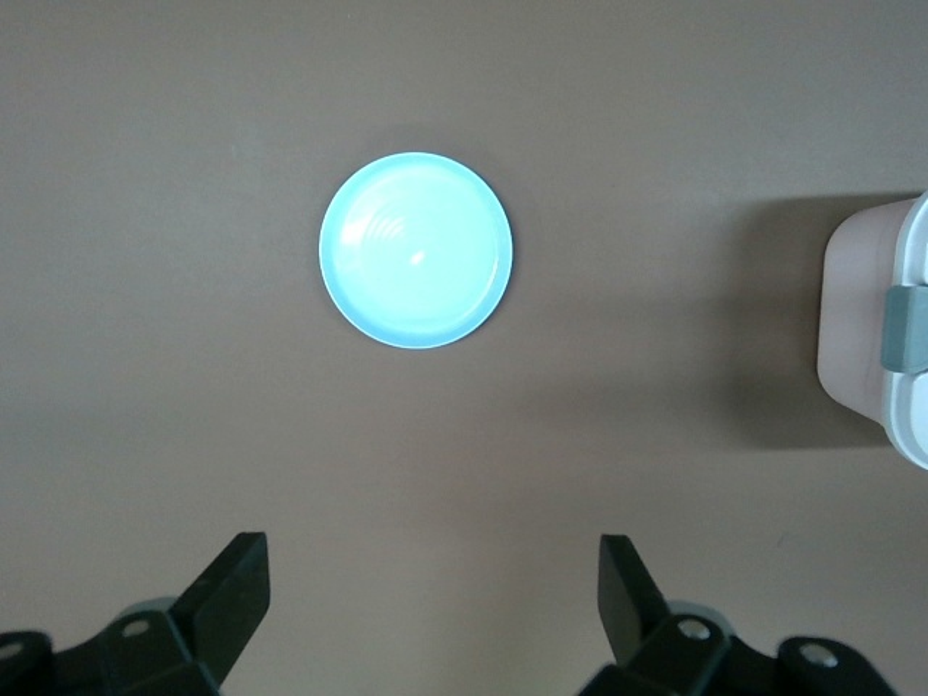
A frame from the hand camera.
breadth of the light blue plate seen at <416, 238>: 0.19 metres
